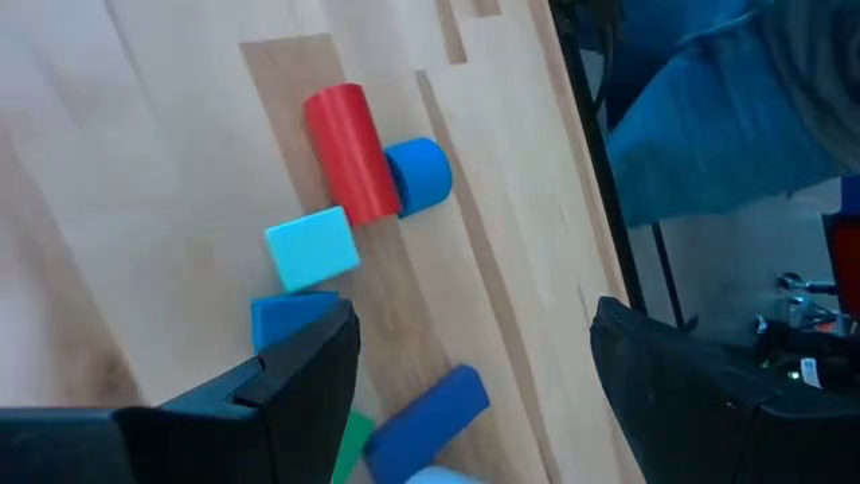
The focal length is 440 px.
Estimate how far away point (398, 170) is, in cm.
21.7
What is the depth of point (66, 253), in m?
0.154
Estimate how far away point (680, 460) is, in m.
0.072
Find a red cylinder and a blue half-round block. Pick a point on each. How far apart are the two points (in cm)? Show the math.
Red cylinder: at (344, 139), depth ≈ 19.4 cm
Blue half-round block: at (419, 167), depth ≈ 22.4 cm
Gap in the image plane ≈ 3.3 cm
Depth gap = 22.4 − 19.4 = 3.0 cm
Total distance = √(gap in the image plane² + depth gap²) = √(3.3² + 3.0²) = 4.5 cm
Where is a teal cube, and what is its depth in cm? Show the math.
Pixel: (312, 244)
Opposite edges: (274, 262), (350, 237)
Span in pixels = √((350 − 274)² + (262 − 237)²) = 80 px
Physical span ≈ 3.5 cm
Depth = focal length × physical span / span in pixels = 440 × 3.5 / 80 = 19.2 cm
